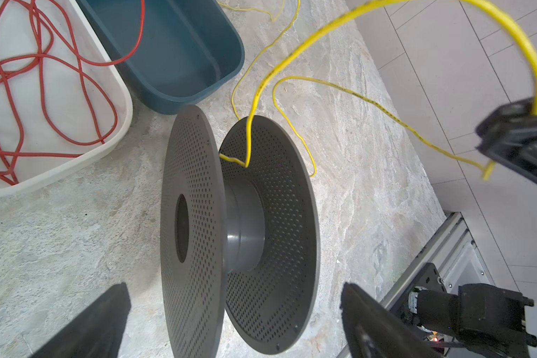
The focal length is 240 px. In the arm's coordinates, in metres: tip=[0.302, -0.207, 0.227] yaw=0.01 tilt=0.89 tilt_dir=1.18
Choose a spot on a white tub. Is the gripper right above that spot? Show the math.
White tub: at (112, 82)
Spot straight below the gripper: (176, 276)
Offset right in the picture ≈ -0.068 m
Offset up in the picture ≈ 0.180 m
Picture right, in the arm's axes = (cos(yaw), sin(yaw)) = (cos(0.01), sin(0.01)) = (1.000, 0.010)
Picture up, in the arm's axes = (-sin(yaw), cos(yaw)) = (-0.010, 1.000)
Move = offset right * picture right + offset up * picture up = -0.068 * (1.000, 0.010) + 0.180 * (-0.010, 1.000) = (-0.070, 0.179) m
Goal = tip + move = (0.302, -0.207) + (-0.070, 0.179) = (0.232, -0.028) m
Distance to move = sqrt((-0.070)^2 + 0.179^2) = 0.192 m
Lined up (within 0.02 m)? 0.192 >= 0.02, so no
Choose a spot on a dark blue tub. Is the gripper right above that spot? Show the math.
Dark blue tub: at (164, 96)
Spot straight below the gripper: (176, 276)
Offset right in the picture ≈ -0.014 m
Offset up in the picture ≈ 0.170 m
Picture right, in the arm's axes = (cos(yaw), sin(yaw)) = (cos(0.01), sin(0.01)) = (1.000, 0.010)
Picture up, in the arm's axes = (-sin(yaw), cos(yaw)) = (-0.010, 1.000)
Move = offset right * picture right + offset up * picture up = -0.014 * (1.000, 0.010) + 0.170 * (-0.010, 1.000) = (-0.016, 0.170) m
Goal = tip + move = (0.302, -0.207) + (-0.016, 0.170) = (0.286, -0.037) m
Distance to move = sqrt((-0.016)^2 + 0.170^2) = 0.171 m
Lined up (within 0.02 m)? 0.171 >= 0.02, so no
